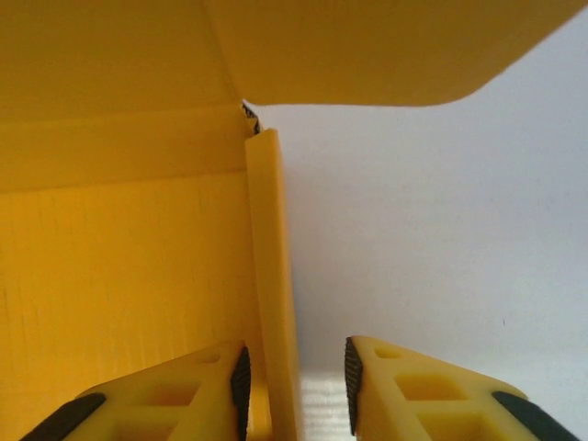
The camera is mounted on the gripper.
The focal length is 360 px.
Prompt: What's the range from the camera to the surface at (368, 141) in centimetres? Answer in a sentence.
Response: The range from the camera to the surface at (368, 141) is 11.1 cm.

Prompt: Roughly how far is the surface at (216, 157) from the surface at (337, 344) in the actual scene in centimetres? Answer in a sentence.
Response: A straight line from the surface at (216, 157) to the surface at (337, 344) would be 6.9 cm long.

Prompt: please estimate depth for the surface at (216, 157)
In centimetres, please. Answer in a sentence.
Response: The distance between the lens and the surface at (216, 157) is 10.9 cm.

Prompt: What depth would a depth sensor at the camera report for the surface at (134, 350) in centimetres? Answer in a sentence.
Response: The surface at (134, 350) has a depth from the camera of 11.2 cm.

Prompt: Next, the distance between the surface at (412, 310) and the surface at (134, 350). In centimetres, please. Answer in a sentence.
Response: The segment joining the surface at (412, 310) and the surface at (134, 350) has a length of 8.8 cm.

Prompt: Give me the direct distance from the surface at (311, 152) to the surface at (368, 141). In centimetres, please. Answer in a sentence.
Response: The surface at (311, 152) and the surface at (368, 141) sit about 1.8 cm from each other.

